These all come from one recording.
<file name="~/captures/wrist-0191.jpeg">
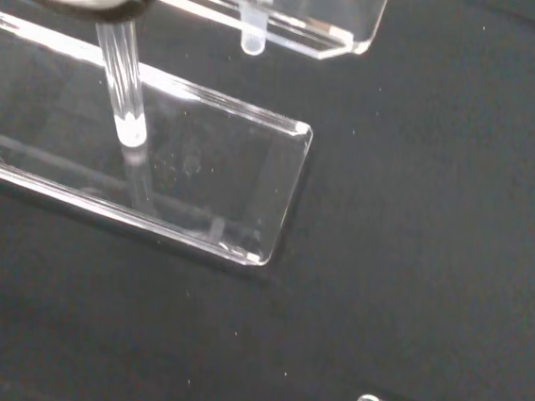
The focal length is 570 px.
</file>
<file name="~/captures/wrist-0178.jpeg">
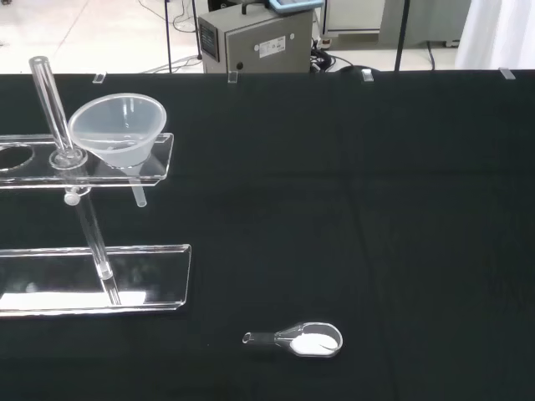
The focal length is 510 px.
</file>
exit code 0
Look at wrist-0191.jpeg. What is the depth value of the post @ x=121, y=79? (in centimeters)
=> 27.8 cm
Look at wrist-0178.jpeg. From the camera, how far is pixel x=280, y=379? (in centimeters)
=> 52.8 cm
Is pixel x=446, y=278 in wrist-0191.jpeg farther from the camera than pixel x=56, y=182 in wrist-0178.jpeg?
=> no
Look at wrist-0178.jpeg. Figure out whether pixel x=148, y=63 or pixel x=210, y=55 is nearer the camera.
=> pixel x=210, y=55
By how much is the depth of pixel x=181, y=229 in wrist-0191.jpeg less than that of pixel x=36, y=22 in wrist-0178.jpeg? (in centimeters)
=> 268.2 cm
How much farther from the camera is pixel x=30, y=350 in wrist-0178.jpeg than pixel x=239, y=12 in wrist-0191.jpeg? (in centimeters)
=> 39.0 cm
